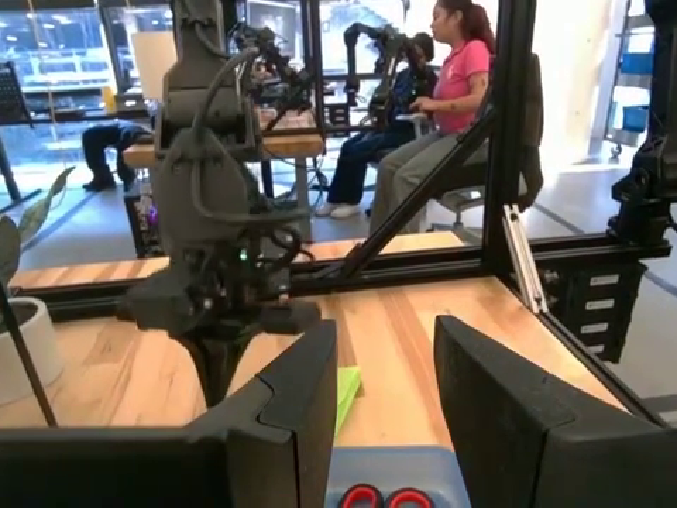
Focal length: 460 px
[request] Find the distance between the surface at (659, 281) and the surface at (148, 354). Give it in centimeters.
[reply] About 257.6 centimeters.
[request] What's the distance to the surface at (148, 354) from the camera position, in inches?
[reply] About 20.9 inches.
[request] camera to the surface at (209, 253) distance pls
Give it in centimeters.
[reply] About 32.2 centimeters.
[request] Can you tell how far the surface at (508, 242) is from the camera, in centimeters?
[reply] About 62.1 centimeters.
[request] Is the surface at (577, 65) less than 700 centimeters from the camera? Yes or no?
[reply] Yes.
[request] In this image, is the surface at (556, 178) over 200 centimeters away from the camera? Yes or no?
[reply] Yes.
